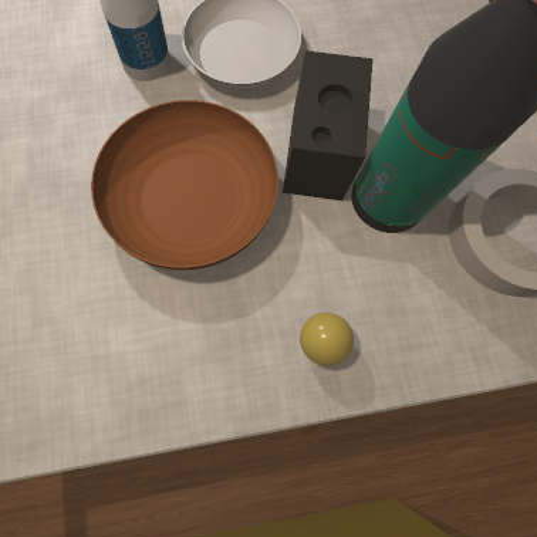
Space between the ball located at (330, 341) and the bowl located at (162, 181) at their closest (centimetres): 7
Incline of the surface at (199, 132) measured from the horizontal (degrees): 35
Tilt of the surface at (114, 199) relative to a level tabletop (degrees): 40
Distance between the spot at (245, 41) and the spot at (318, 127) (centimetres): 17
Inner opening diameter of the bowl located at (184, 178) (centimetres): 15
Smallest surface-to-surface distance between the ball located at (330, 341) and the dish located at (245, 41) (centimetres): 22
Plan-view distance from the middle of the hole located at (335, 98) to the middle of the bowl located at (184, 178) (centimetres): 13
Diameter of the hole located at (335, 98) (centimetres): 3
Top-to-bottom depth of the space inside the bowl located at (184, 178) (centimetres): 3
